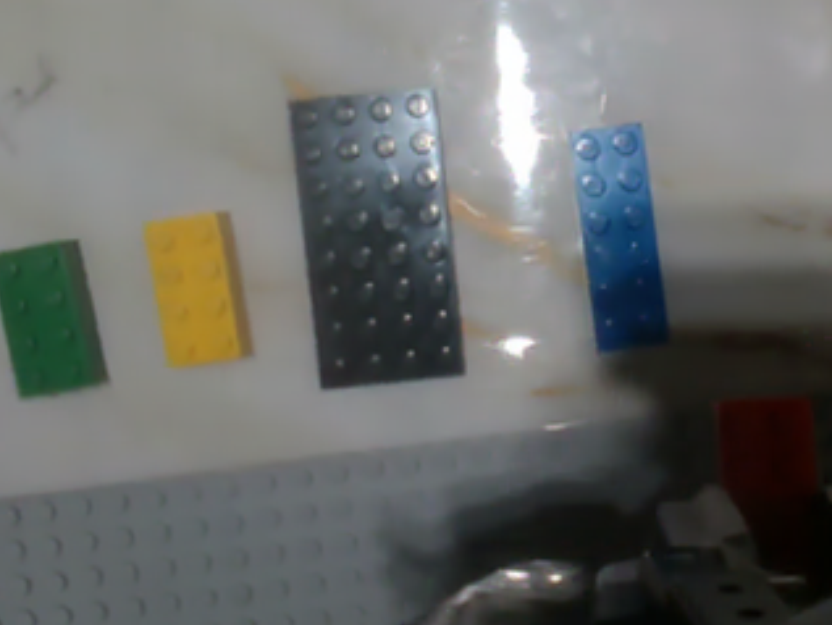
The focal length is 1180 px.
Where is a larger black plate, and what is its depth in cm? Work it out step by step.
Pixel: (379, 240)
Opposite edges: (362, 97), (392, 381)
Span in the image = √((392 - 362)² + (381 - 97)²) = 286 px
Physical span ≈ 6.3 cm
Distance = focal length × physical span / span in the image = 1180 × 6.3 / 286 = 26.0 cm
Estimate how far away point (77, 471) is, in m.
0.264
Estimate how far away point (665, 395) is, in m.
0.265
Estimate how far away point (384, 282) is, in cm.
26.1
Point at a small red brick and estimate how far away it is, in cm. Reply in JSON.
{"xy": [767, 447], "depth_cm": 21.2}
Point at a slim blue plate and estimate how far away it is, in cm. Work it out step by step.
Pixel: (620, 232)
Opposite edges: (605, 126), (633, 345)
Span in the image = √((633 - 605)² + (345 - 126)²) = 221 px
Physical span ≈ 4.8 cm
Distance = focal length × physical span / span in the image = 1180 × 4.8 / 221 = 25.6 cm
